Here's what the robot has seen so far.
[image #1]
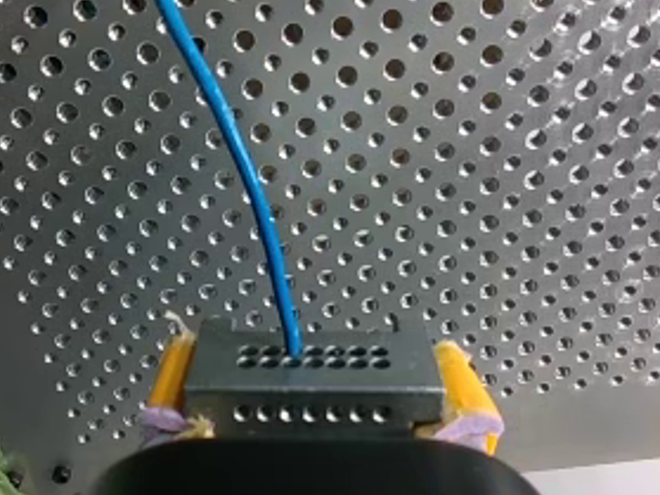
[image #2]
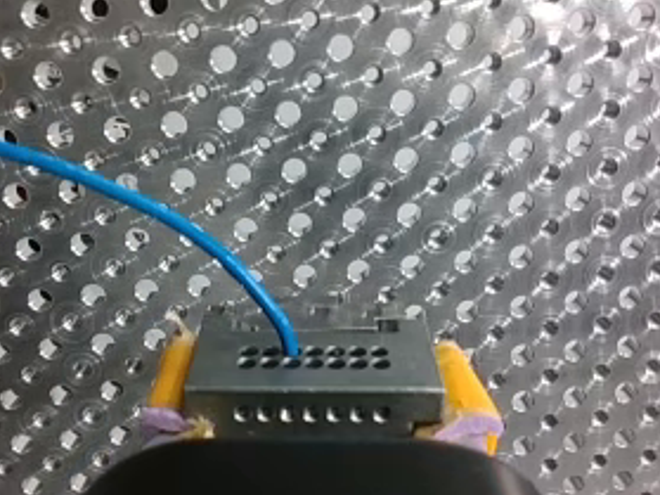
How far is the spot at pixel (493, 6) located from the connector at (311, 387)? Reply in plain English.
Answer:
16.3 cm or so.
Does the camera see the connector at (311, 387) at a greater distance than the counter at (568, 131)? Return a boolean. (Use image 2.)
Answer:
False
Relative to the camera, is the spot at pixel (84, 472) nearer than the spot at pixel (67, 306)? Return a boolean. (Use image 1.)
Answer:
False
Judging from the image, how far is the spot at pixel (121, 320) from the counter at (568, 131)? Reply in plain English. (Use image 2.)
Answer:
It's about 17.2 cm.
